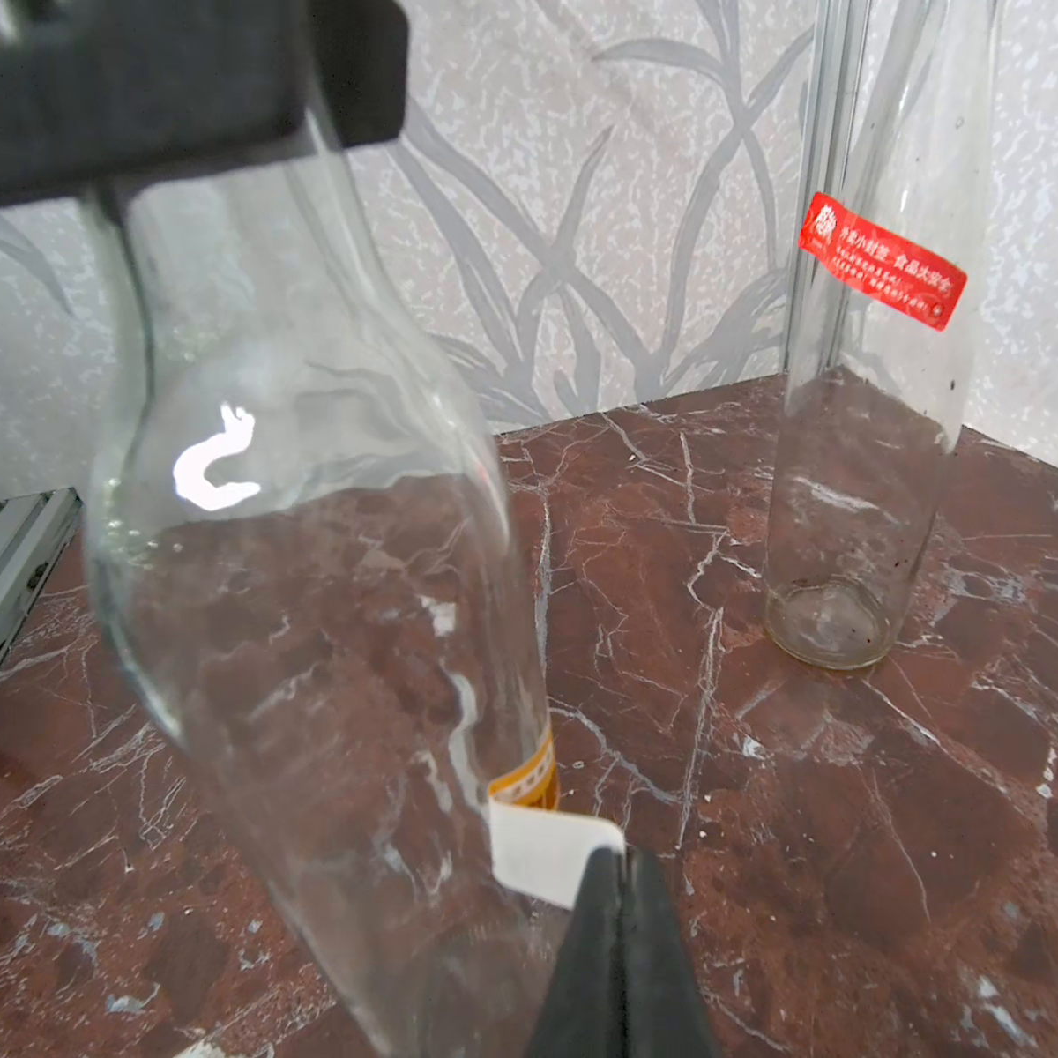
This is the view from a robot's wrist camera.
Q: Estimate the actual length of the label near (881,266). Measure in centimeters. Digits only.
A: 6.8
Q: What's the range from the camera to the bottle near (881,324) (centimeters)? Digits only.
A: 22.4
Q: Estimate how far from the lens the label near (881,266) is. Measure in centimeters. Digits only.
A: 21.6
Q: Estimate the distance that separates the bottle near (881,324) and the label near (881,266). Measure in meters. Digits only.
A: 0.019
